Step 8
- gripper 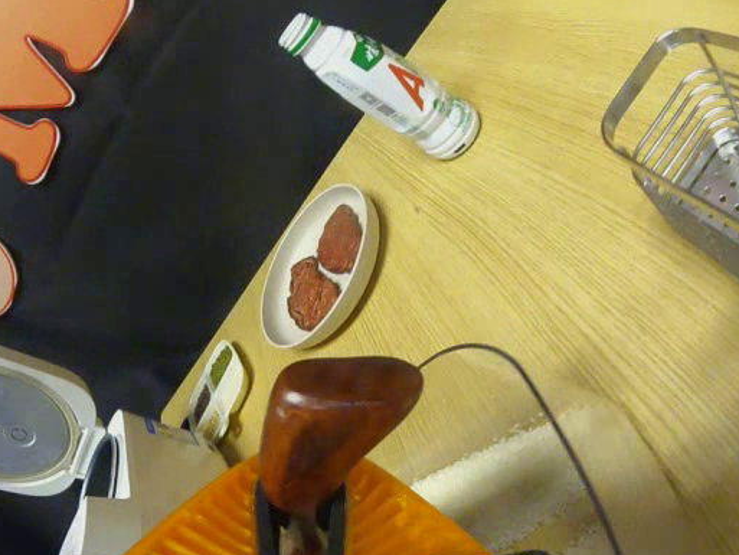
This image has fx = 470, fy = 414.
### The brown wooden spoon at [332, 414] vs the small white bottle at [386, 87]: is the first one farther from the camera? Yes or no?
No

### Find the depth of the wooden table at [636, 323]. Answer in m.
Around 0.224 m

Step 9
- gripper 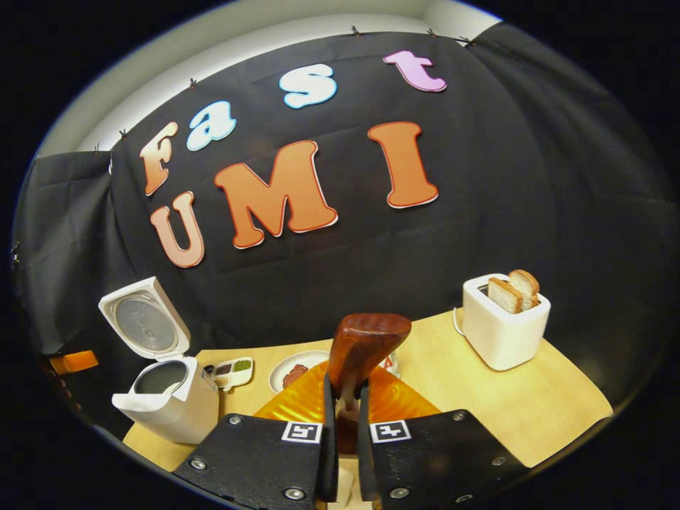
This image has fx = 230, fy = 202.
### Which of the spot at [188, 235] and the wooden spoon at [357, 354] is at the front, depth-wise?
The wooden spoon at [357, 354]

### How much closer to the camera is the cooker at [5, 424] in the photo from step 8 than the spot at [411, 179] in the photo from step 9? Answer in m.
0.204 m

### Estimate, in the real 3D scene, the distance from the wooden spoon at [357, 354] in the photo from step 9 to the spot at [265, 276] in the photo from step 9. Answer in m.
Around 0.720 m

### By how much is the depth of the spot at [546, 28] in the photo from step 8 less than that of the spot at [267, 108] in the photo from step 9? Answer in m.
0.242 m

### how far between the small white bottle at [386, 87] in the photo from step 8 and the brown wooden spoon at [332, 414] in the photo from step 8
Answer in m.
Around 0.334 m

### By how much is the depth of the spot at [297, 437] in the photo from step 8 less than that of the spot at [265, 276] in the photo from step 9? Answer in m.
0.666 m

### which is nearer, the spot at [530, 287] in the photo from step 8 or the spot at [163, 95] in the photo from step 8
The spot at [530, 287] in the photo from step 8

